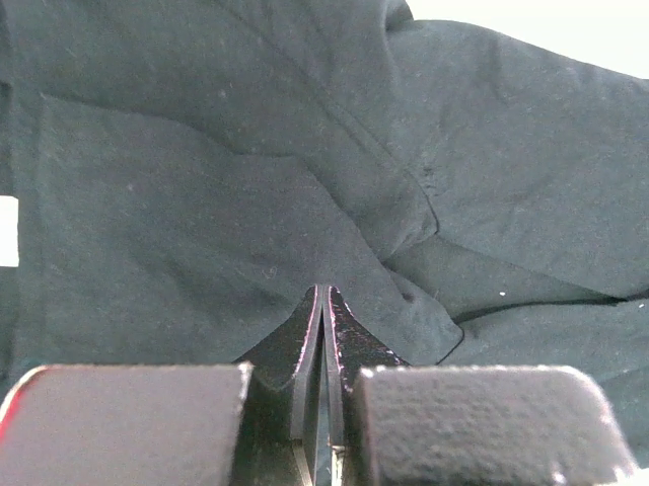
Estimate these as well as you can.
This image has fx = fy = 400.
the dark cloth at x=203, y=203 camera range (millimetres) ... 190
the white neck label at x=8, y=231 camera range (millimetres) ... 184
the surface at x=38, y=253 camera range (millimetres) ... 185
the surface at x=422, y=264 camera range (millimetres) ... 215
the surface at x=76, y=14 camera range (millimetres) ... 169
the surface at x=102, y=149 camera range (millimetres) ... 180
the surface at x=642, y=394 depth value (millimetres) ... 251
depth reading for the surface at x=439, y=290 (millimetres) ... 219
